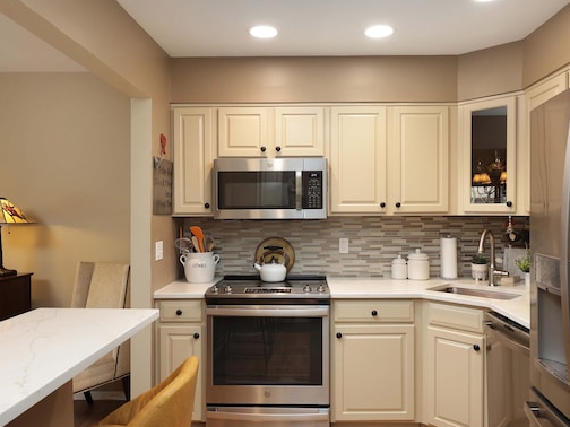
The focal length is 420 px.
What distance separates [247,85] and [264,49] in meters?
0.27

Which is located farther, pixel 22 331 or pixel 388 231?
pixel 388 231

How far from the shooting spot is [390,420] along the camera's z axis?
2.51 meters

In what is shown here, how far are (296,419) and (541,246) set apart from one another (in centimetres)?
175

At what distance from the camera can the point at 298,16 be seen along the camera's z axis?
230 centimetres

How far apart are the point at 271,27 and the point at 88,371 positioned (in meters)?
2.37

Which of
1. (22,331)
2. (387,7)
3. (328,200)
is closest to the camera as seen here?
(22,331)

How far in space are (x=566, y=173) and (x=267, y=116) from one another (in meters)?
2.02

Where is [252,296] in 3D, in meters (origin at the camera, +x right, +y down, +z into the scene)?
(-0.19, 0.50, 2.52)

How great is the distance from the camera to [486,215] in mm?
2708

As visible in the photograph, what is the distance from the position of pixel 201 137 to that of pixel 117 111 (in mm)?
728

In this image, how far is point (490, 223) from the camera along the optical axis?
9.85 feet

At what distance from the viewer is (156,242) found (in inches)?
105

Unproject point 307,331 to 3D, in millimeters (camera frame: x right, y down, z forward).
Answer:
(135, 718, 2521)

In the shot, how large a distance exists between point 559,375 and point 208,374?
1.87 metres

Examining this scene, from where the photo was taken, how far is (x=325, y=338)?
250 centimetres

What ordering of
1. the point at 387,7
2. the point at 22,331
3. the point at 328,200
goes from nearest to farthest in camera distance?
1. the point at 22,331
2. the point at 387,7
3. the point at 328,200

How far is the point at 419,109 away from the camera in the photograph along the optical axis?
2.82m

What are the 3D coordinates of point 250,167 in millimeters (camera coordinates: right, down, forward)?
(-227, -303, 2782)

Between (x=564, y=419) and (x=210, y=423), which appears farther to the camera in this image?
(x=210, y=423)

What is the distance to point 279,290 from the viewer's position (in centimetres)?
258

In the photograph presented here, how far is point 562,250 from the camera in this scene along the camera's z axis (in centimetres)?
116

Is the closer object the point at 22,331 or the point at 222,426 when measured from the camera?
the point at 22,331
